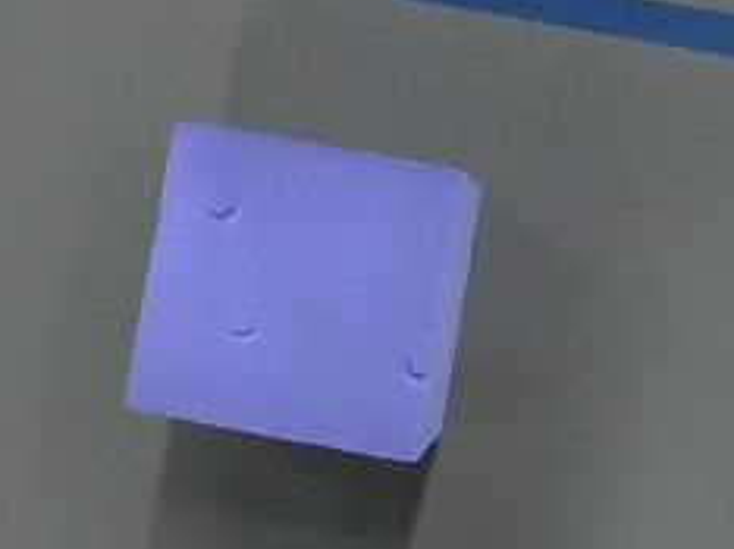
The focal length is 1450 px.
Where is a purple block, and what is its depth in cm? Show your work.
Pixel: (305, 261)
Endpoints: (278, 438), (331, 148)
Apparent size = √((331 − 278)² + (438 − 148)²) = 295 px
Actual size ≈ 6.0 cm
Depth = focal length × actual size ÷ apparent size = 1450 × 6.0 ÷ 295 = 29.5 cm
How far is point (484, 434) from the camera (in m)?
0.349
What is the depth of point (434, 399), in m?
0.308
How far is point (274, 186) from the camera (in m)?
0.294
